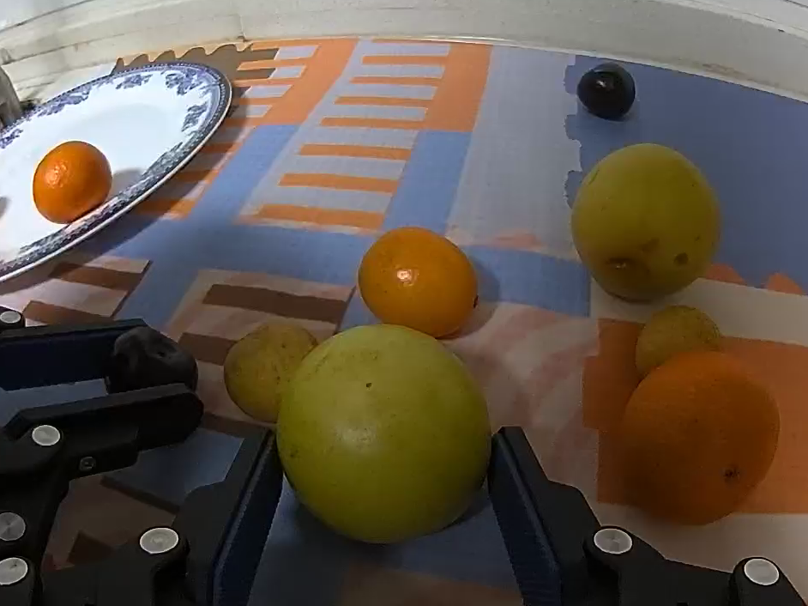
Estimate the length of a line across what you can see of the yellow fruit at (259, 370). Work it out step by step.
Real size ≈ 2.6 cm
Edge pixels: (240, 407), (286, 322)
Size in the image = √((286 − 240)² + (407 − 322)²) = 97 px
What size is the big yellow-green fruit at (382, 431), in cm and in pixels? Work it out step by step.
Real size ≈ 4.7 cm
Edge pixels: (354, 328), (412, 537)
Size in the image = √((412 − 354)² + (537 − 328)²) = 217 px
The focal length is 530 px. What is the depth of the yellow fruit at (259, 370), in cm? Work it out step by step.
Distance from the camera = focal length × real size ÷ size in the image = 530 × 2.6 ÷ 97 = 14.2 cm
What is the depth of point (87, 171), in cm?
20.5
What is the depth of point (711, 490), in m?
0.09
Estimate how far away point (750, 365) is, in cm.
14.0
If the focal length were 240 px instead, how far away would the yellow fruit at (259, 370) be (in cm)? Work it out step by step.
Distance from the camera = focal length × real size ÷ size in the image = 240 × 2.6 ÷ 97 = 6.4 cm
